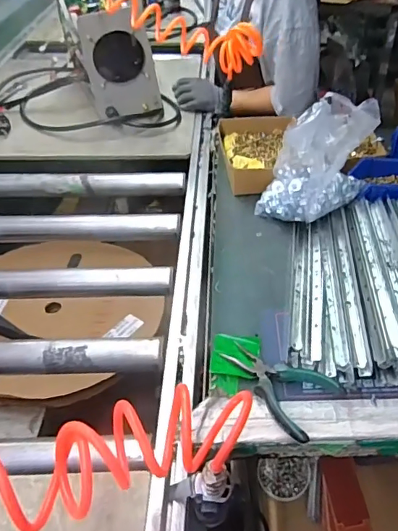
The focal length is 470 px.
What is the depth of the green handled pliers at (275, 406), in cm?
55.5
